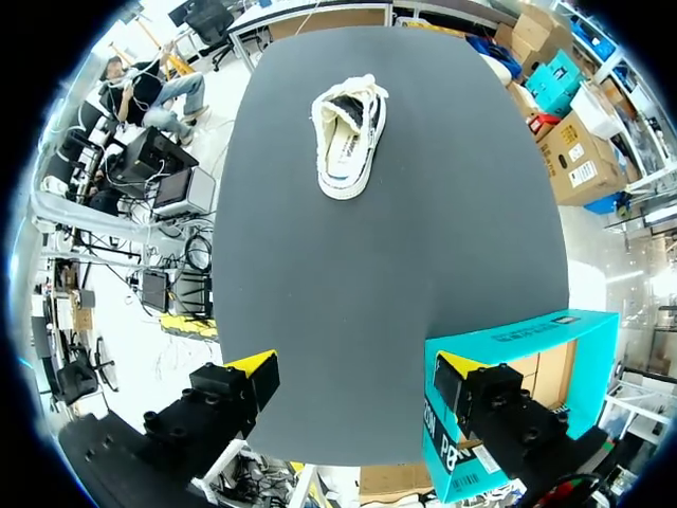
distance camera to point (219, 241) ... 13.5 inches
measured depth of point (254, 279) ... 13.2 inches
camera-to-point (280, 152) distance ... 13.9 inches
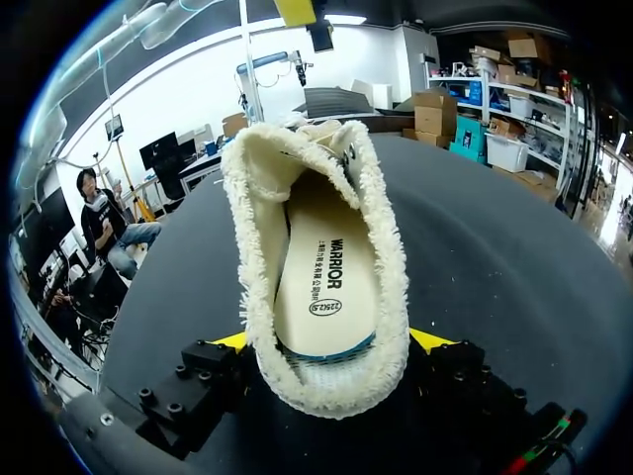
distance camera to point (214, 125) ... 89.4 inches
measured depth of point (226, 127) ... 54.2 inches
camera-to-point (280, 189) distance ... 5.3 inches
